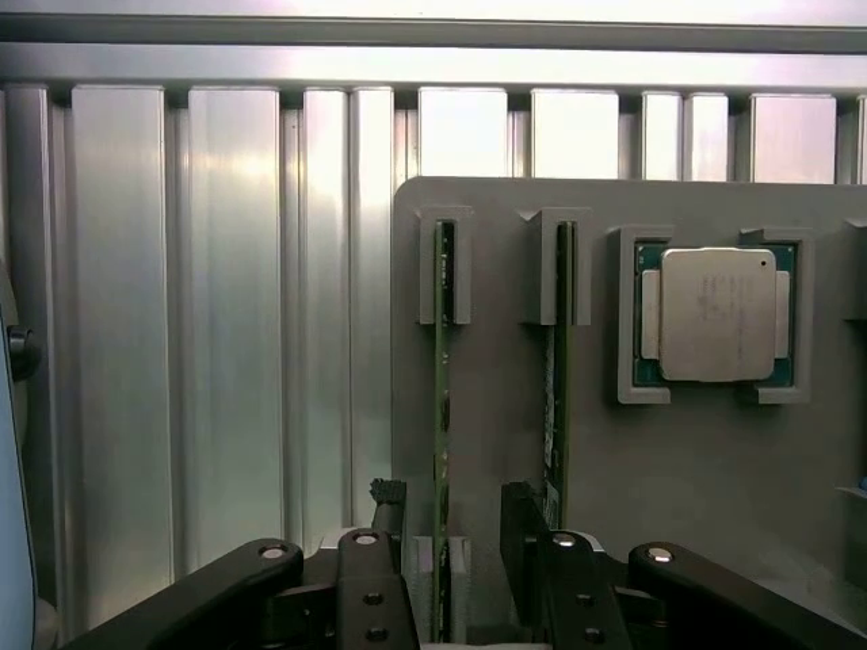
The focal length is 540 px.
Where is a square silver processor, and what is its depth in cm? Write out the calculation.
Pixel: (718, 291)
Opposite edges: (717, 248), (717, 381)
Size in the image = 381 - 248 = 133 px
Actual size: about 4.3 cm
Depth = focal length * actual size / size in the image = 540 * 4.3 / 133 = 17.5 cm
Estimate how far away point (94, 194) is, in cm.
18.1
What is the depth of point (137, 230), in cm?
18.2
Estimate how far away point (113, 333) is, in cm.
18.3
